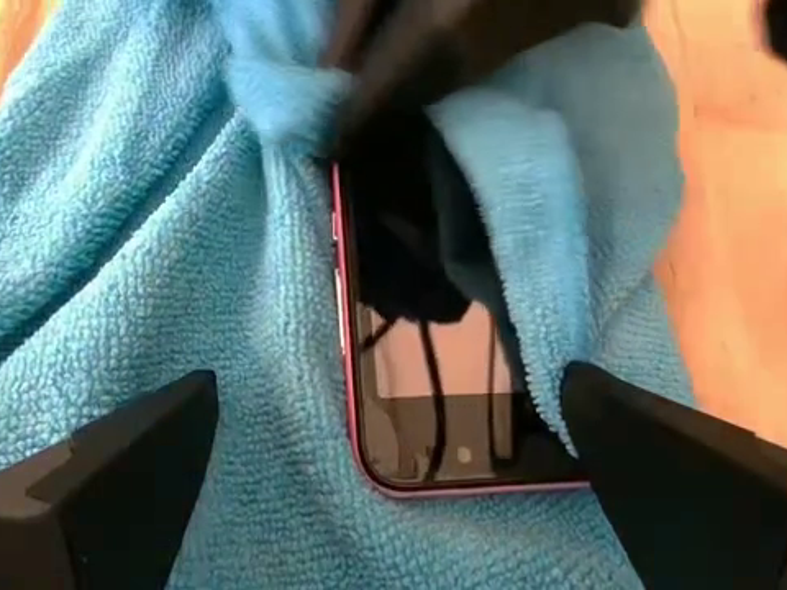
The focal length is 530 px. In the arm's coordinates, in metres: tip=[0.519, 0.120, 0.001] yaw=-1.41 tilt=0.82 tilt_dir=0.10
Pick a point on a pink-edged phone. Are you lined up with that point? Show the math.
Pink-edged phone: at (446, 377)
Spot straight below the gripper: (390, 399)
Error right in the picture: about 0.012 m
Error up in the picture: about 0.005 m
Picture right, in the arm's axes = (cos(yaw), sin(yaw)) = (cos(-1.41), sin(-1.41)) = (0.160, -0.987)
Picture up, in the arm's axes = (-sin(yaw), cos(yaw)) = (0.987, 0.160)
Move = error right * picture right + error up * picture up = 0.012 * (0.160, -0.987) + 0.005 * (0.987, 0.160) = (0.007, -0.011) m
Target = tip + move = (0.519, 0.120) + (0.007, -0.011) = (0.526, 0.109) m
Length of the move = sqrt(0.007^2 + (-0.011)^2) = 0.013 m
Lined up (within 0.02 m)? 0.013 < 0.02, so yes
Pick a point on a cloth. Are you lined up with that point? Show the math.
Cloth: at (110, 281)
Spot straight below the gripper: (390, 399)
Error right in the picture: about -0.062 m
Error up in the picture: about 0.024 m
Picture right, in the arm's axes = (cos(yaw), sin(yaw)) = (cos(-1.41), sin(-1.41)) = (0.160, -0.987)
Picture up, in the arm's axes = (-sin(yaw), cos(yaw)) = (0.987, 0.160)
Move = error right * picture right + error up * picture up = -0.062 * (0.160, -0.987) + 0.024 * (0.987, 0.160) = (0.014, 0.065) m
Target = tip + move = (0.519, 0.120) + (0.014, 0.065) = (0.533, 0.185) m
Length of the move = sqrt(0.014^2 + 0.065^2) = 0.066 m
Lined up (within 0.02 m)? 0.066 >= 0.02, so no
